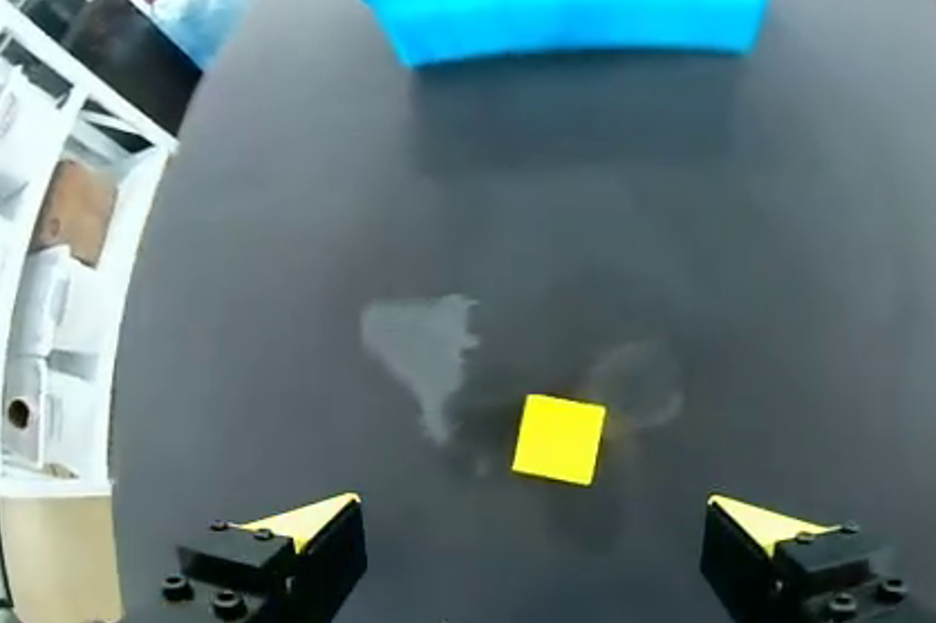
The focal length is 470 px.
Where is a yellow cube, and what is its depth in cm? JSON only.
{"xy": [558, 444], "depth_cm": 17.5}
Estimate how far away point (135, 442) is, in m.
0.235
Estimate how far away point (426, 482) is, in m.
0.207
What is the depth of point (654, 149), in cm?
22.9
